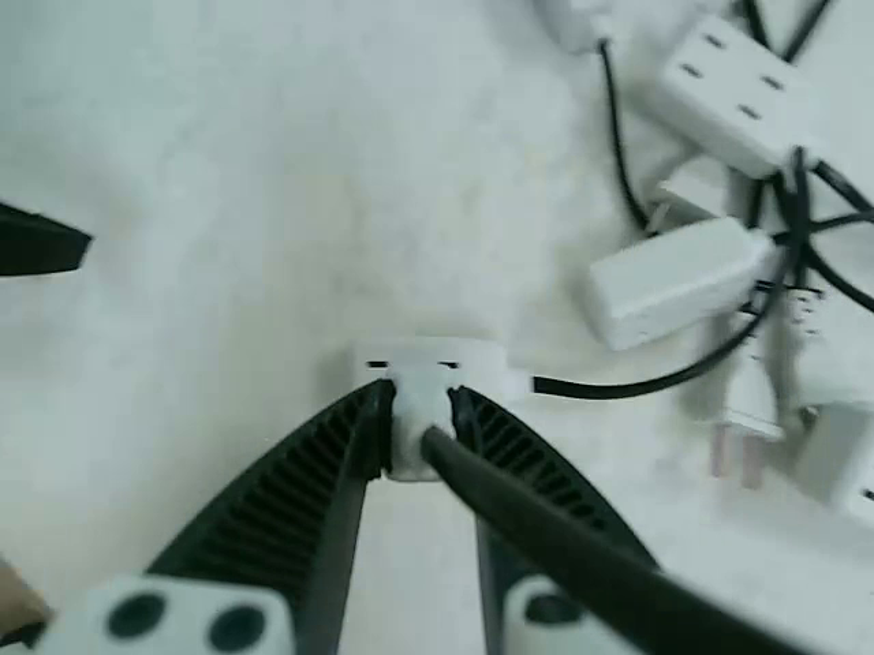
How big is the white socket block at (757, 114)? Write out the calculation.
True size ~ 5.3 cm
Edge pixels: (672, 56), (813, 152)
Size in the image = sqrt((813 - 672)**2 + (152 - 56)**2) = 171 px
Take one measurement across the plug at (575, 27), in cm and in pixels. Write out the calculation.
True size ~ 2.5 cm
Edge pixels: (546, 27), (611, 27)
Size in the image = 611 - 546 = 65 px
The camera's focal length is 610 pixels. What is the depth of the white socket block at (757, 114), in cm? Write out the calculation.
Distance = focal length * true size / size in the image = 610 * 5.3 / 171 = 18.9 cm
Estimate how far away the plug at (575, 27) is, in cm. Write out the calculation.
Distance = focal length * true size / size in the image = 610 * 2.5 / 65 = 23.5 cm
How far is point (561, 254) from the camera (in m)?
0.220
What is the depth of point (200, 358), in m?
0.221
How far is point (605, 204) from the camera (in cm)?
22.4
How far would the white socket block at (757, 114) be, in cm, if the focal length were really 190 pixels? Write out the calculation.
Distance = focal length * true size / size in the image = 190 * 5.3 / 171 = 5.9 cm
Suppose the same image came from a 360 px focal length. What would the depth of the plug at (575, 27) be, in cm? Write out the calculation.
Distance = focal length * true size / size in the image = 360 * 2.5 / 65 = 13.8 cm
